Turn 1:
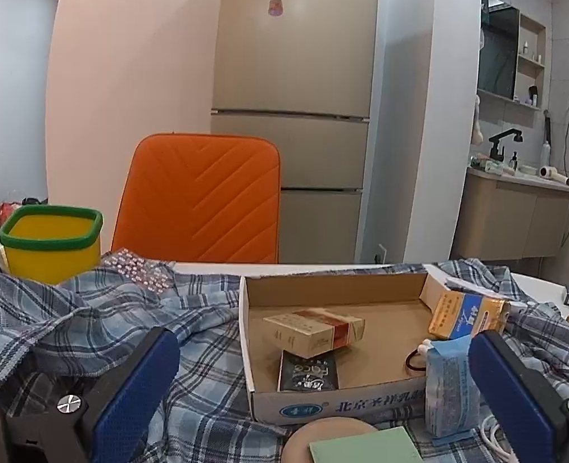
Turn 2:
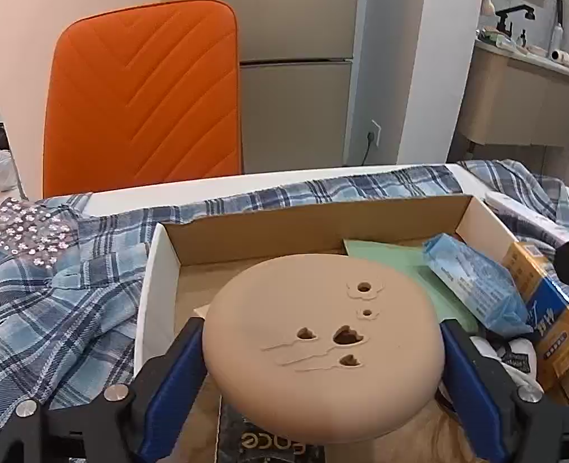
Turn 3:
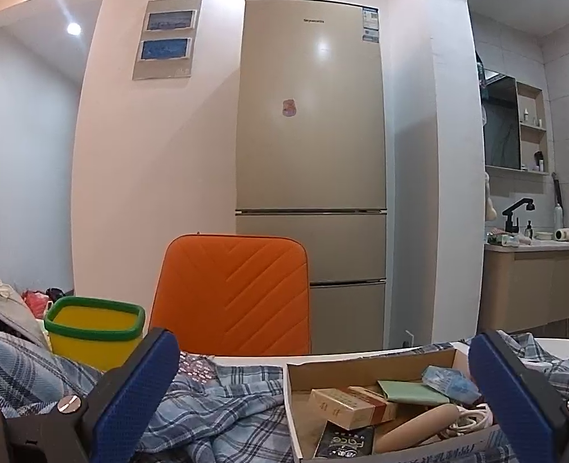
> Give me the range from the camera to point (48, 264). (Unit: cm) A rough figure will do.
278cm
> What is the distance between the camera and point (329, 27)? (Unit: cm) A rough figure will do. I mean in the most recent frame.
112cm
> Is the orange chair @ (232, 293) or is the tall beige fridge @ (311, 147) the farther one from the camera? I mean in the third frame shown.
the tall beige fridge
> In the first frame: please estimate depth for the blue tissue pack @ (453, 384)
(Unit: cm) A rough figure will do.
21cm
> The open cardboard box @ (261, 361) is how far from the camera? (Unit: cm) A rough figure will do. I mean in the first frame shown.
31cm
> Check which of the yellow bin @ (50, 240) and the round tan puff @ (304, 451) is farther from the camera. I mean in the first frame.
the yellow bin
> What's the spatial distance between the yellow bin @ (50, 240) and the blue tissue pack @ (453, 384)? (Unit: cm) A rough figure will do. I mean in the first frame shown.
42cm
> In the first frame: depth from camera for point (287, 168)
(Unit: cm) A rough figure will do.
111cm
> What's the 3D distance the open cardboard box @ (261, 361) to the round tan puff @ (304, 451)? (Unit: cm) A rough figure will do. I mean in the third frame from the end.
12cm
